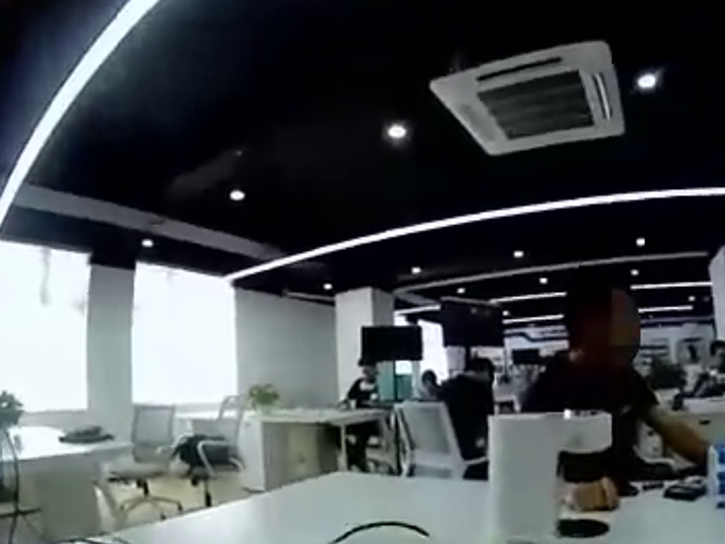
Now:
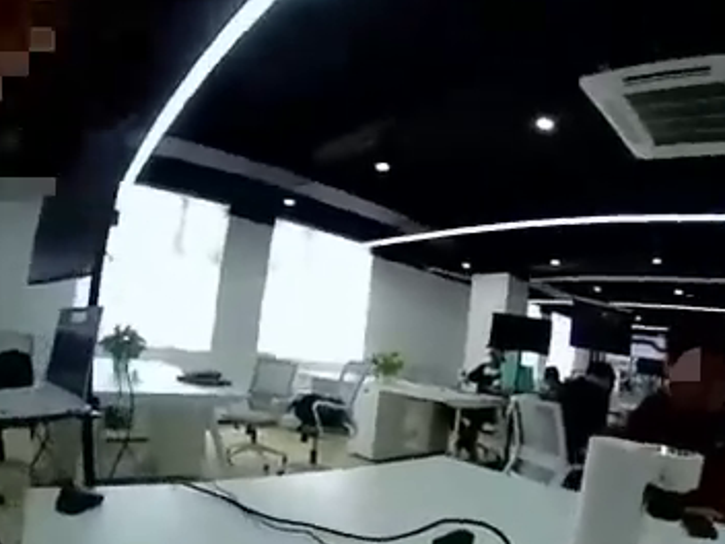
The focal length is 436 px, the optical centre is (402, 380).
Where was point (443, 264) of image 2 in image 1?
[305, 288]
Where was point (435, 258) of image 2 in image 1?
[296, 283]
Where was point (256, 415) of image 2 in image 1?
[143, 467]
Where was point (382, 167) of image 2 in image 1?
[237, 196]
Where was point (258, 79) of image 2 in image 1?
[114, 114]
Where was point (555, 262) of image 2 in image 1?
[416, 270]
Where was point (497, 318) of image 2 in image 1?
[366, 332]
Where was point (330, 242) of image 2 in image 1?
[191, 279]
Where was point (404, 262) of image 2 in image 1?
[266, 291]
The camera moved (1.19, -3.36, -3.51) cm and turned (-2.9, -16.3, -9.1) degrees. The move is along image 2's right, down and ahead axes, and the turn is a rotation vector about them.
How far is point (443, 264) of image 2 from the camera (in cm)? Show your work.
Same point in image 1: (305, 288)
Lens distortion: small
Corrected for the turn = (305, 288) rotated by (2.9, 16.3, 9.1) degrees = (447, 262)
Shift in x = 447 - 443 = 4 px, too small to triangulate
Estimated depth ~ 646.0 cm
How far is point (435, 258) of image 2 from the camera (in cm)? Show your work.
Same point in image 1: (296, 283)
Lens distortion: small
Corrected for the turn = (296, 283) rotated by (2.9, 16.3, 9.1) degrees = (439, 256)
Shift in x = 439 - 435 = 4 px, too small to triangulate
Estimated depth ~ 639.0 cm
